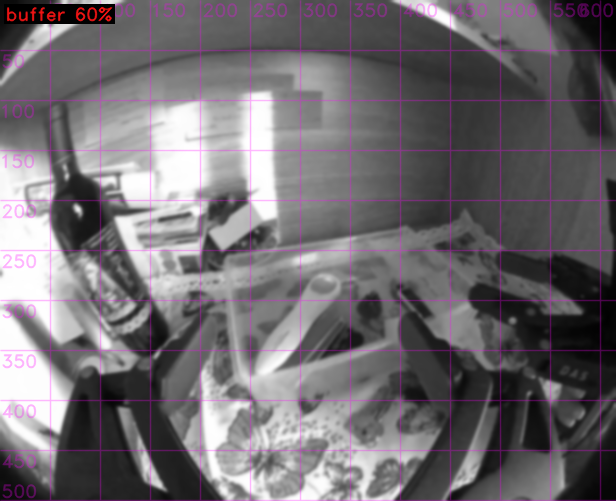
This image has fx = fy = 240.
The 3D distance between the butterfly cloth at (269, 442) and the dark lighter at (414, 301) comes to 241 mm.
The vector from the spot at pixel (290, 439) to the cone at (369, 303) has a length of 182 mm.
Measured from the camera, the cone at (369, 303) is 279 mm away.
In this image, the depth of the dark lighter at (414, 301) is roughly 285 mm.
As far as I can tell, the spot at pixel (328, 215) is 424 mm from the camera.
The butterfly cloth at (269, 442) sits 151 mm from the camera.
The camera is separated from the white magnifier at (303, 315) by 244 mm.
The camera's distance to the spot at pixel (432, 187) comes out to 461 mm.
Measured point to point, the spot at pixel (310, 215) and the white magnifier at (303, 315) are 213 mm apart.
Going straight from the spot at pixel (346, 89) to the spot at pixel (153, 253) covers 360 mm.
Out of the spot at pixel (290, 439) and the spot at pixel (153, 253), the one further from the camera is the spot at pixel (153, 253).
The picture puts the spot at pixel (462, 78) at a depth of 268 mm.
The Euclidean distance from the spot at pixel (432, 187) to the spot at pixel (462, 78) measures 255 mm.
